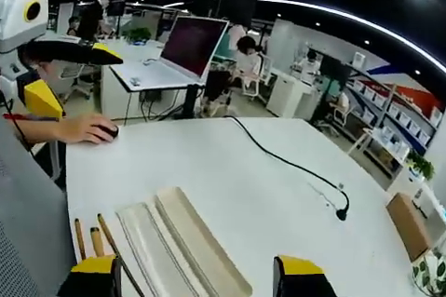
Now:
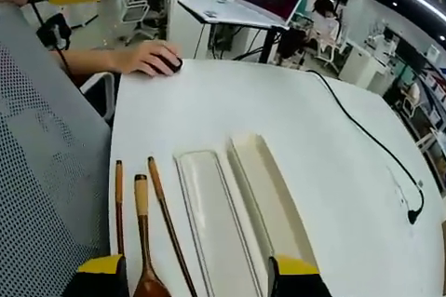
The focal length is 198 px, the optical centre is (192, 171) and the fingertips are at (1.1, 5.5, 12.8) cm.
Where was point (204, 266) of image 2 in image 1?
[154, 290]
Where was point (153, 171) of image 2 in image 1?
[102, 224]
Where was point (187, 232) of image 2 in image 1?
[136, 267]
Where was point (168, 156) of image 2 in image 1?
[111, 212]
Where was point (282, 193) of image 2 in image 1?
[202, 228]
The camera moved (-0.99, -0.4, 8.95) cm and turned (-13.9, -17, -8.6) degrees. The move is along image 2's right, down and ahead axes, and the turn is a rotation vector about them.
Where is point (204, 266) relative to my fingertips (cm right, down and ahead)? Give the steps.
In image 1: (154, 290)
Lens distortion: too large to triangulate
Depth by eye: about 19.0 cm
Right of the camera: about 1.2 cm
Down from the camera: about 10.0 cm
From the fingertips = (right, down, depth) - fingertips = (1.2, 10.0, 19.0) - (1.1, 5.5, 12.8) = (0.1, 4.5, 6.2) cm
Is that point where the fingertips would close? no
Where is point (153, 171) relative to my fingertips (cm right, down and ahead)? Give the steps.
In image 1: (102, 224)
Lens distortion: too large to triangulate
Depth by eye: about 24.7 cm
Right of the camera = (x - centre x) * depth / focal length = (153 - 192) * 24.7 / 198 = -4.9 cm
Down from the camera = (y - centre y) * depth / focal length = (171 - 171) * 24.7 / 198 = 0.0 cm
From the fingertips = (right, down, depth) - fingertips = (-4.9, 0.0, 24.7) - (1.1, 5.5, 12.8) = (-6.0, -5.5, 11.9) cm
Is that point where the fingertips would close? no
